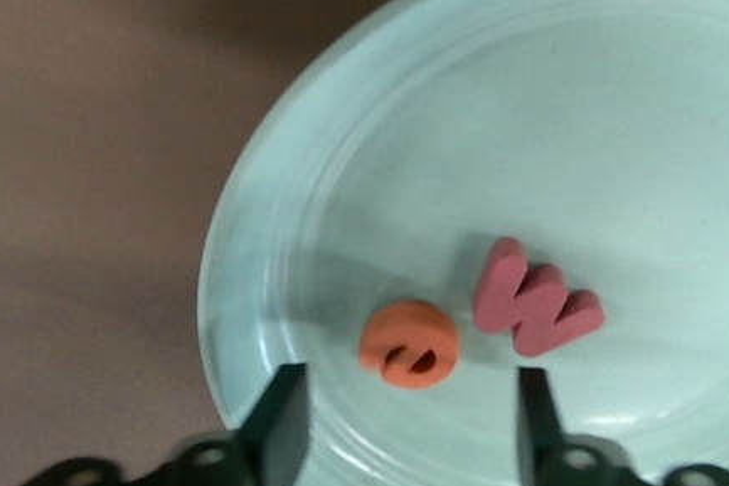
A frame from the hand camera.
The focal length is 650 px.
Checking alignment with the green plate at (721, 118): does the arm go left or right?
right
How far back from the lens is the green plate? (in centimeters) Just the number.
15.7
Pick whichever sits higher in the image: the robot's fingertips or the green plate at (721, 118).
the green plate at (721, 118)
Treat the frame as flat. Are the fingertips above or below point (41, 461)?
above
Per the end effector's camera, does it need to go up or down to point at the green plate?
up
